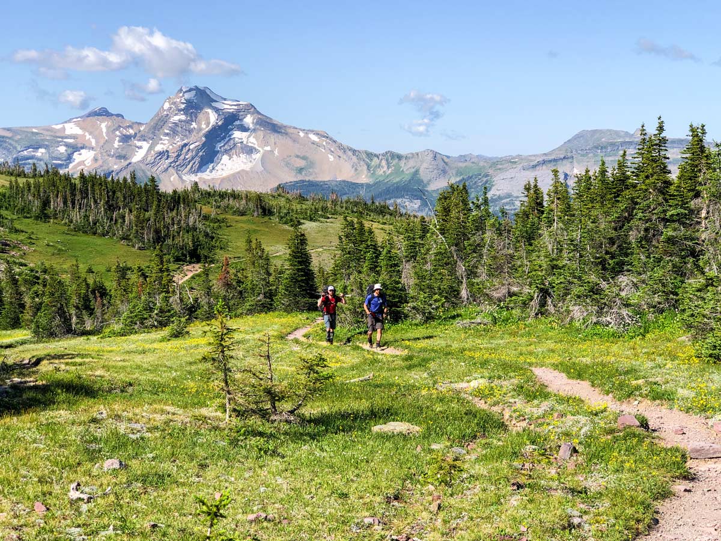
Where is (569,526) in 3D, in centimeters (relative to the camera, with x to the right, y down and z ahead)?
(349, 426, 825)

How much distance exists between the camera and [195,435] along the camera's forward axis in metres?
12.6

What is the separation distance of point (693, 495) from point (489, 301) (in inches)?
1261

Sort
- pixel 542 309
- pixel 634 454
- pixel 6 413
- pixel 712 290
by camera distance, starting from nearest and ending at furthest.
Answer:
pixel 634 454, pixel 6 413, pixel 712 290, pixel 542 309

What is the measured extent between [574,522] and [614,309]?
74.0 ft

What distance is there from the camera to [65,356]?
25609 millimetres

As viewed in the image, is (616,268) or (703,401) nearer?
(703,401)

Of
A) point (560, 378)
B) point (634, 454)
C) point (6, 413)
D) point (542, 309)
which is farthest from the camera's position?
point (542, 309)

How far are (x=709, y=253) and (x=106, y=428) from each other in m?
33.5

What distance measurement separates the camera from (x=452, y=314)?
39.1 meters

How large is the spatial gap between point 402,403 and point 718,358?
12.0m

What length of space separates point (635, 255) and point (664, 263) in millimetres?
3285

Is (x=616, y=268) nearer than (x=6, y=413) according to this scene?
No

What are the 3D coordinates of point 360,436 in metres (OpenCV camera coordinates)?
(-0.01, 4.30, 12.83)

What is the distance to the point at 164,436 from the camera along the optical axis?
1231 centimetres

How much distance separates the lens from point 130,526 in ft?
26.2

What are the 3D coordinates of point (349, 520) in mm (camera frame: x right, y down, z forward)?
(-183, 4355, 8641)

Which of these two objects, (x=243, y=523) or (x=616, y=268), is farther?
(x=616, y=268)

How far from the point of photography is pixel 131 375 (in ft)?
67.8

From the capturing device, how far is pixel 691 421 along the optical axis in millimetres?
12969

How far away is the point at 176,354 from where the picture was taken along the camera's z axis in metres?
29.0

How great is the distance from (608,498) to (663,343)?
17.0 meters

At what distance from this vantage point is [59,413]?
13.3m
